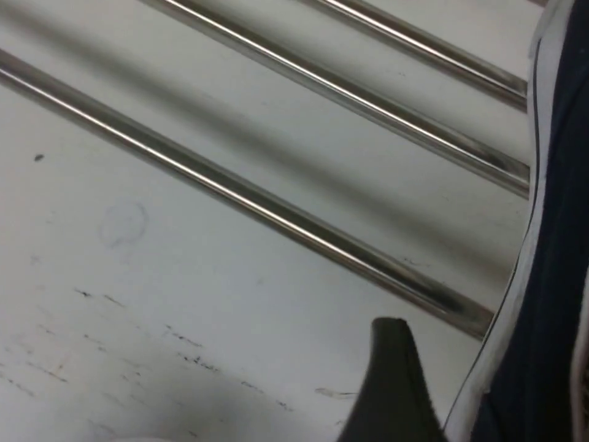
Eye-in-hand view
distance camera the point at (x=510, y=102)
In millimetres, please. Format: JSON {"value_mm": 273}
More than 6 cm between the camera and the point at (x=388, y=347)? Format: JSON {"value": true}
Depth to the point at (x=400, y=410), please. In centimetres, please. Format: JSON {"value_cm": 8.8}
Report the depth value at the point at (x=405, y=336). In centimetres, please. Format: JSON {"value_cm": 10.9}
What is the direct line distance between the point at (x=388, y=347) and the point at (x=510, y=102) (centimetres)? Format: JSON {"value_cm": 20.6}
